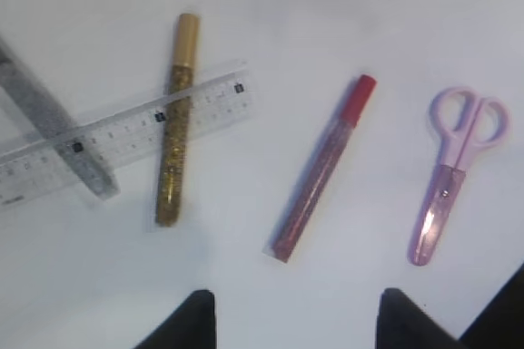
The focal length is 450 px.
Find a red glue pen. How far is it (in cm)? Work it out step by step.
Pixel: (320, 169)
Opposite edges: (275, 258), (366, 75)
Apparent size = √((366 − 275)² + (258 − 75)²) = 204 px
Actual size ≈ 13.0 cm
Distance = focal length × actual size / apparent size = 450 × 13.0 / 204 = 28.7 cm
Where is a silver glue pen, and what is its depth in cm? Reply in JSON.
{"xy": [52, 122], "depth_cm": 26.8}
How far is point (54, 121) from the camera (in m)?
0.269
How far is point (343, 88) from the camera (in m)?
0.292
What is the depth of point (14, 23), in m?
0.271
